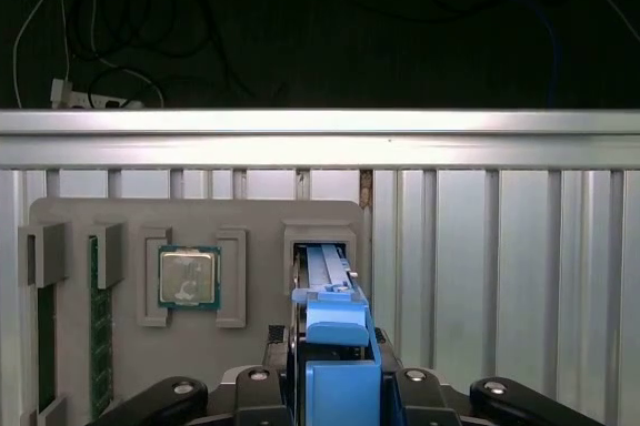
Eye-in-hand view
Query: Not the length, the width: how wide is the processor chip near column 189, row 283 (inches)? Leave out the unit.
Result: 1.4
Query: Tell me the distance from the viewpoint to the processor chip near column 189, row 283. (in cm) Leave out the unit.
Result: 26.0
